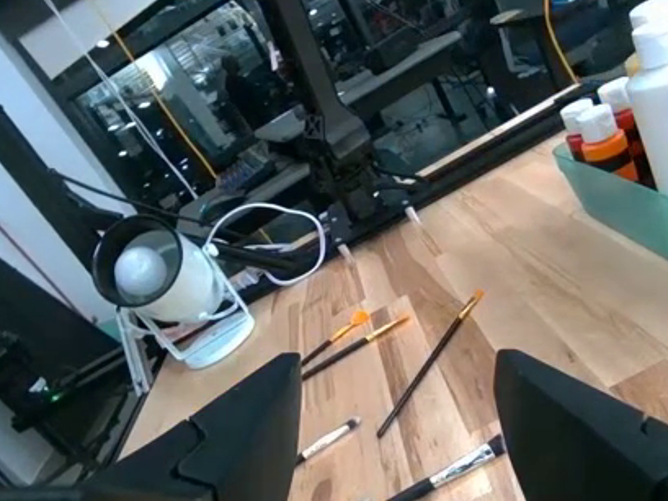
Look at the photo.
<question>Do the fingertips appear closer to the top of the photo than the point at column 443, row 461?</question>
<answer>yes</answer>
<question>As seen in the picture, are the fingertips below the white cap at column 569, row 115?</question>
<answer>yes</answer>
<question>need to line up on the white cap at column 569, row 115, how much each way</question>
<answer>right 172 millimetres / up 28 millimetres</answer>
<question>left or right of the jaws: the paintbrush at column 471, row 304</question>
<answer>right</answer>
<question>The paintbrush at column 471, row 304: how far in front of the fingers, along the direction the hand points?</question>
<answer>about 338 millimetres</answer>
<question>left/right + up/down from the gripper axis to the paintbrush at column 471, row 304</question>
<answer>right 89 millimetres / down 131 millimetres</answer>
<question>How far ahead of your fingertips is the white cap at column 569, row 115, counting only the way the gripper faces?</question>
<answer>about 383 millimetres</answer>
